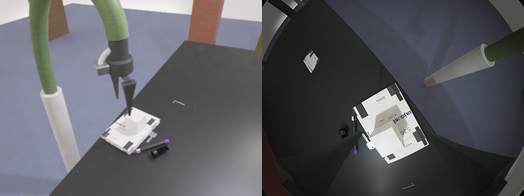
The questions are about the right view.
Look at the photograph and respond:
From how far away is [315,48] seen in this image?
24.7 cm

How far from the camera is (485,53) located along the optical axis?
8.14 inches

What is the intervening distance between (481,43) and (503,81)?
0.78 m

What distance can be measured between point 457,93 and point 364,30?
1340 mm

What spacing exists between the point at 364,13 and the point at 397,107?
4.876ft

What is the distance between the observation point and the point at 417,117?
24.2 cm

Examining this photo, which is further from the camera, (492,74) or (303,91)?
(492,74)

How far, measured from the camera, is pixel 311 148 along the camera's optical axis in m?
0.25

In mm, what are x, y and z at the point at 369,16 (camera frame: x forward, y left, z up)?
(989, 314, 1085)

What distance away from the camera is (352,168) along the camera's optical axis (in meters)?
0.25

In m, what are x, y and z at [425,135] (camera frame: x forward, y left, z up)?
(0.242, -0.087, -0.100)

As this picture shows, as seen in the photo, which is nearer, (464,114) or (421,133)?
(421,133)

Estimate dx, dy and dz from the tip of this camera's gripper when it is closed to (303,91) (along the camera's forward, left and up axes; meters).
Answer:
(0.113, 0.318, 0.075)

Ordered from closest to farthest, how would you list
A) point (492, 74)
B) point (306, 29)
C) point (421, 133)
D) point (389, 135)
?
point (389, 135), point (421, 133), point (306, 29), point (492, 74)

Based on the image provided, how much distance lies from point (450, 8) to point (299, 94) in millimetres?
2085

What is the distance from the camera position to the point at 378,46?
99.3 centimetres

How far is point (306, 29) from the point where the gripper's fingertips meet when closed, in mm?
549

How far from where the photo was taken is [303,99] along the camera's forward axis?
25.1cm

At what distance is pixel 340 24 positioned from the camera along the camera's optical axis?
0.799ft

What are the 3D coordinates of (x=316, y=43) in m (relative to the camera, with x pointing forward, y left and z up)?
(0.247, 0.280, 0.198)

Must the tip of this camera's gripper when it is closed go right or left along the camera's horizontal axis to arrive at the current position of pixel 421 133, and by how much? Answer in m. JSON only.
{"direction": "right", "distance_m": 0.070}

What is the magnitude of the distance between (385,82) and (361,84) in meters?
0.07

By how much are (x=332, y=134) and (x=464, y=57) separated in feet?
1.87

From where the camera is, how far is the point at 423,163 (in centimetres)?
24.3

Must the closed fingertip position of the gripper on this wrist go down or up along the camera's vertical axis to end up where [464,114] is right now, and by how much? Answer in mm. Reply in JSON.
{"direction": "down", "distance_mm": 154}

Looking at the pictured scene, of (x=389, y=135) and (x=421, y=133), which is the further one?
(x=421, y=133)

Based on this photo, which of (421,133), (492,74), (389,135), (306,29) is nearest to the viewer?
(389,135)
